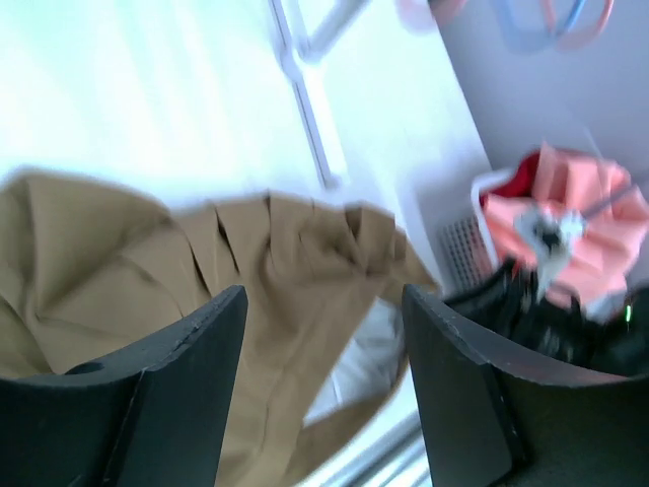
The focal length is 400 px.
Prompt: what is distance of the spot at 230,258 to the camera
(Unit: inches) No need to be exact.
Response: About 16 in from the camera.

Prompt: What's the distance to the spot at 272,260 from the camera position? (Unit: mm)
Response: Somewhere near 434 mm.

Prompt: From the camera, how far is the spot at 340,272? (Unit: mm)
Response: Maybe 447 mm.

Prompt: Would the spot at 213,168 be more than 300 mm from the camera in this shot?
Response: Yes.

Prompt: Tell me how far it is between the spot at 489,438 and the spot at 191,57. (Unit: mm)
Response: Just about 511 mm.

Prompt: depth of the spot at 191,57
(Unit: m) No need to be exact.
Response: Looks like 0.47 m.

